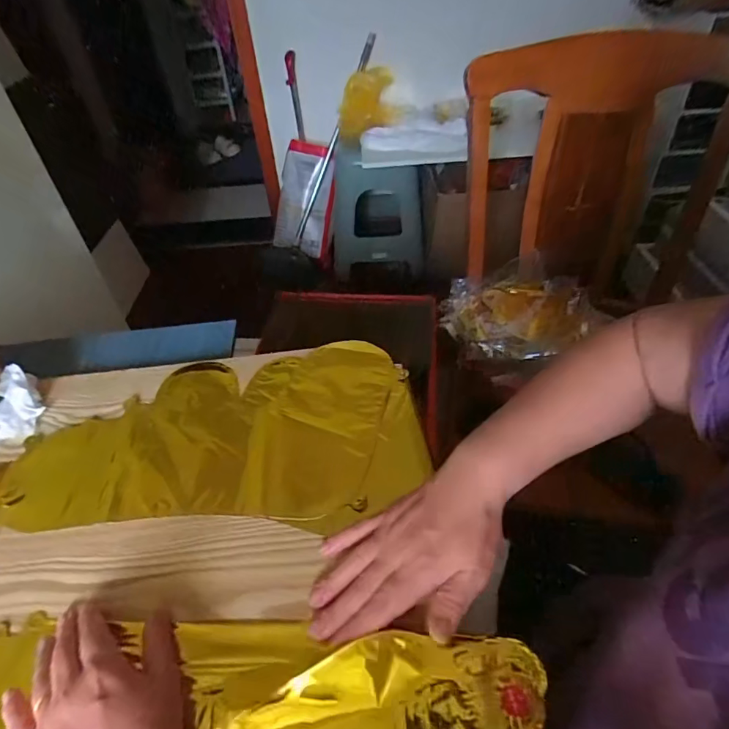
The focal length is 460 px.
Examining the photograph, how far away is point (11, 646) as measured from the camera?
0.351m

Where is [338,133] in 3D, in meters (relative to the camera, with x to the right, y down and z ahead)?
(-0.112, -0.966, 1.865)

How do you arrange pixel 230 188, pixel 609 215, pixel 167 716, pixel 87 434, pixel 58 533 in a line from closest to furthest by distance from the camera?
pixel 167 716 → pixel 58 533 → pixel 87 434 → pixel 609 215 → pixel 230 188

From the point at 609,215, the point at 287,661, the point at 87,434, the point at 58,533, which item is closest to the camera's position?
the point at 287,661

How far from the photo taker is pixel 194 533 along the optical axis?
40.8 centimetres

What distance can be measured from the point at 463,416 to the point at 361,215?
50.18 inches

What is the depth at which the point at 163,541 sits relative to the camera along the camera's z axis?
0.403 m

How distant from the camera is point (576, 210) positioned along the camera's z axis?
981mm

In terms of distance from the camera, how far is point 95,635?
321mm

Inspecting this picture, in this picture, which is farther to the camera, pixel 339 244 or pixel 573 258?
pixel 339 244

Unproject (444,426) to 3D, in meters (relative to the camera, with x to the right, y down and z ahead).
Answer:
(0.141, 0.108, 0.853)

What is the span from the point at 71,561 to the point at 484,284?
851 millimetres

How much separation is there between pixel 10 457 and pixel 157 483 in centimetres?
17.8

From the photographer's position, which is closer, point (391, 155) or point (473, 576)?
point (473, 576)

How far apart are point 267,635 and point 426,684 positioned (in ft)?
0.379

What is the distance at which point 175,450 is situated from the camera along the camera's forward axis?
0.464m

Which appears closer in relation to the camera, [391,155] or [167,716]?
[167,716]

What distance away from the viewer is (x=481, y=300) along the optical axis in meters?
0.943

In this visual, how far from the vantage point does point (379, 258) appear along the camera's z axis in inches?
83.56

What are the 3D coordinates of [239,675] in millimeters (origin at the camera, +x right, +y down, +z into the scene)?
(-89, 216, 333)

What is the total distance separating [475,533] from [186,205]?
1.884m

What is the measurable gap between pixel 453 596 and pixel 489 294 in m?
0.718

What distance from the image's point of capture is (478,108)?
93.9cm
